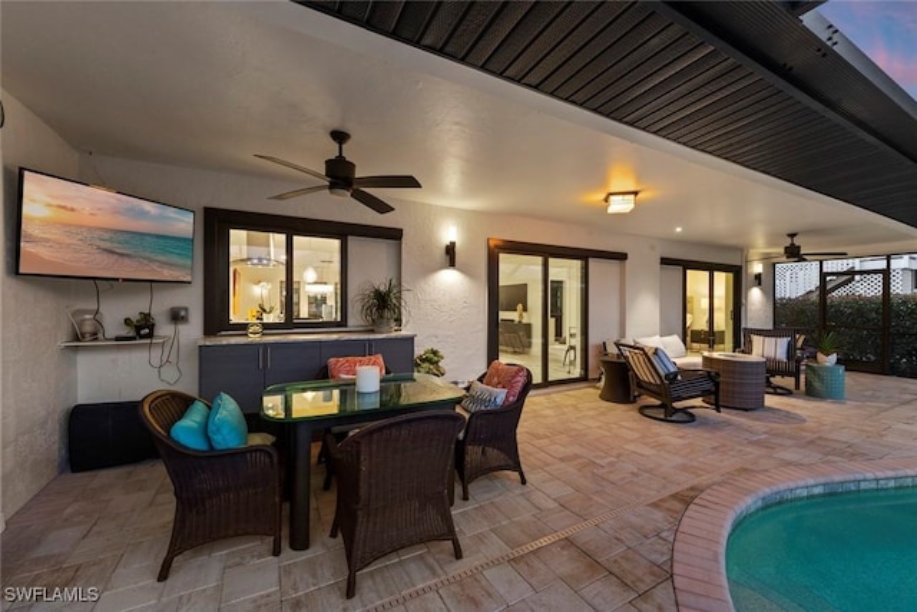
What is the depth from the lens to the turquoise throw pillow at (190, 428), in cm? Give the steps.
Edge pixels: (196, 399), (196, 450)
Real span parallel to the image plane ≈ 27.6 cm
Span in pixels = 450 - 399 = 51 px
Focal length ≈ 370 px
Depth = focal length × real span / span in pixels = 370 × 27.6 / 51 = 200.2 cm
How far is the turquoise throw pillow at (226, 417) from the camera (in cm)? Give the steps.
Edge pixels: (223, 392), (223, 450)
Real span parallel to the image plane ≈ 32.4 cm
Span in pixels = 450 - 392 = 58 px
Depth = focal length × real span / span in pixels = 370 × 32.4 / 58 = 206.7 cm
